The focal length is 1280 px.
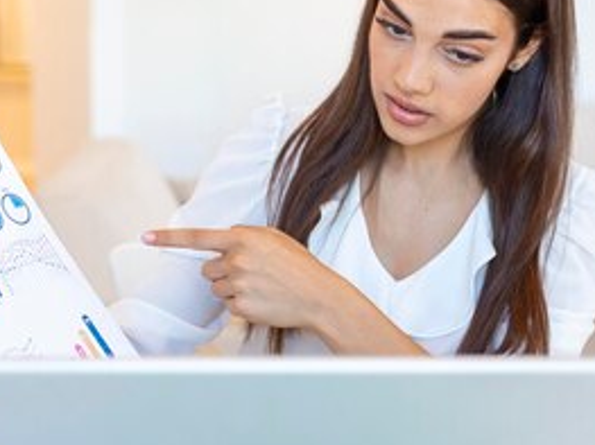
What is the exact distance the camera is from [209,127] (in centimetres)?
414

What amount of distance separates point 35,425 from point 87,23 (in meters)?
3.64

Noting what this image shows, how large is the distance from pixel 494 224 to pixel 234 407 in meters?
0.80

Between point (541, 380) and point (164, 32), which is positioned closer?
point (541, 380)

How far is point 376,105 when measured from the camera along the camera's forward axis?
1.32 meters

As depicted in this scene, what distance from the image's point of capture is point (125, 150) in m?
3.18

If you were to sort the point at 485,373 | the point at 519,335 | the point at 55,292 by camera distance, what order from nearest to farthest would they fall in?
the point at 485,373 < the point at 55,292 < the point at 519,335

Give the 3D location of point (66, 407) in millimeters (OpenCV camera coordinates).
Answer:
(-105, 85, 592)

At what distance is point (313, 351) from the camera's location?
4.41ft

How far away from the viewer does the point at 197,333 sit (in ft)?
4.30

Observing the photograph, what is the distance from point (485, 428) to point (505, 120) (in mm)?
812

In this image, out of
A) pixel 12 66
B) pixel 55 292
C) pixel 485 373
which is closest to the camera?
pixel 485 373

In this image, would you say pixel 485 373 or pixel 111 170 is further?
pixel 111 170

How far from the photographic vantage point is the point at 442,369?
59 centimetres

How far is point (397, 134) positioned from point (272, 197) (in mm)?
203

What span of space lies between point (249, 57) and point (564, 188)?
9.32 ft

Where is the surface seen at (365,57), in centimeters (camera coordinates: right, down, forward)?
(7, -17, 135)

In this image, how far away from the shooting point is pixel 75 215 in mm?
2183

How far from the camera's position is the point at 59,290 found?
3.41 ft

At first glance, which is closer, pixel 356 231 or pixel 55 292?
pixel 55 292

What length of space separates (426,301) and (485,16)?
31cm

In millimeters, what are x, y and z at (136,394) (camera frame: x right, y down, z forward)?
(-73, 78, 590)

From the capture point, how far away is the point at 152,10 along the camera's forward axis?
4.07 meters
